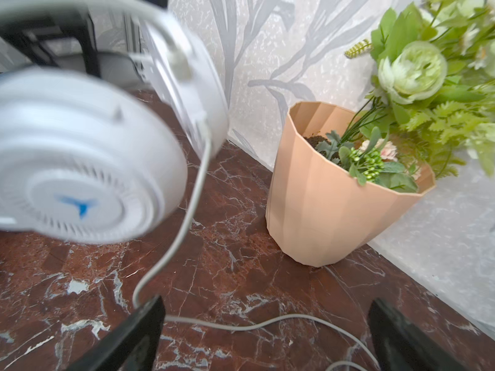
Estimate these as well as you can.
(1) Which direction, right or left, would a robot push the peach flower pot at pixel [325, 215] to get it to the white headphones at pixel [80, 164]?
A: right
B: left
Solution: B: left
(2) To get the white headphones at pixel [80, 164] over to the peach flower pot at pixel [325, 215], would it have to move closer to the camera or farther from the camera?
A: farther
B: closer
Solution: A: farther
